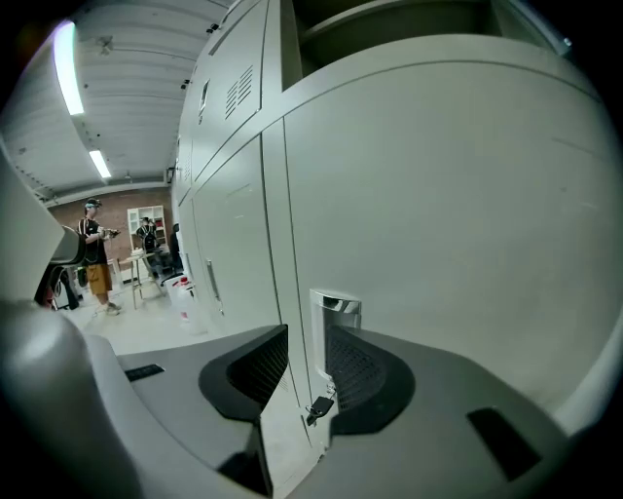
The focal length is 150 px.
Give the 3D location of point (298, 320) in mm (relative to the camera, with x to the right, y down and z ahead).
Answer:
(-9, 65, 139)

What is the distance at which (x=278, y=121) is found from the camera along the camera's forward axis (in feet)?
0.336

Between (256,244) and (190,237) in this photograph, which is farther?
(190,237)

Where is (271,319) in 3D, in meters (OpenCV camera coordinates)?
(-0.044, 0.079, 0.171)

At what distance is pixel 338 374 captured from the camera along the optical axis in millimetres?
89

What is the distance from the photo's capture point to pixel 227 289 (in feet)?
0.799

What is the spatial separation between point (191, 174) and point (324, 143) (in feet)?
1.230

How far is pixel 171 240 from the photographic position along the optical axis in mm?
2132

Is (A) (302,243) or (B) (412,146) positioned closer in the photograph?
(B) (412,146)

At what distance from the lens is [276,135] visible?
10.7 cm

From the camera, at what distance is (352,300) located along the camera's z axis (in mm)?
99

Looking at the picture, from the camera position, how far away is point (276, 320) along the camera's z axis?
6.42 inches

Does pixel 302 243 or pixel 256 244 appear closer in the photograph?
pixel 302 243

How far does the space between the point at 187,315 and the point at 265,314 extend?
133.5cm

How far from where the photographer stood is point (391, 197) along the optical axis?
7.1 centimetres

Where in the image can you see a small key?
(320, 408)

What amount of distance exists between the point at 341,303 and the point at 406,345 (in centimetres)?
5.9

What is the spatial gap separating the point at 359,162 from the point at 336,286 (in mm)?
84
